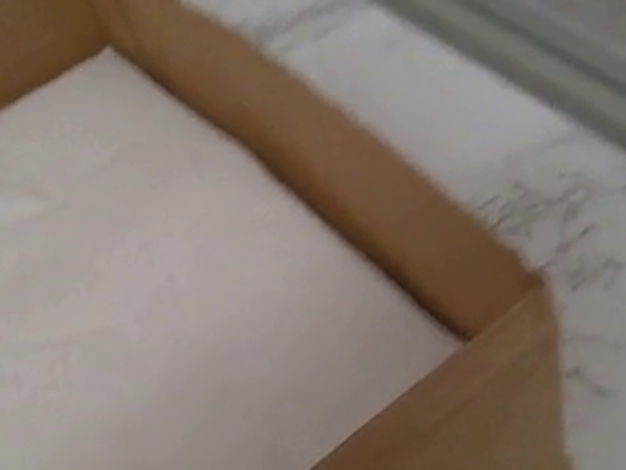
> What depth would a depth sensor at the camera report for the brown cardboard tray at (466, 376)? [centimeters]
13.3
> Checking: how far is the spot at (492, 241) from my camera right now? [centimeters]
14.8
> Compute the depth of the spot at (142, 389) in camera coordinates. [centimeters]
18.8
> How far from the brown cardboard tray at (466, 376) is the spot at (554, 126)? [centimeters]
13.0
> Determine whether the spot at (554, 126) is positioned farther from the camera than the spot at (128, 413). (Y/N)
Y
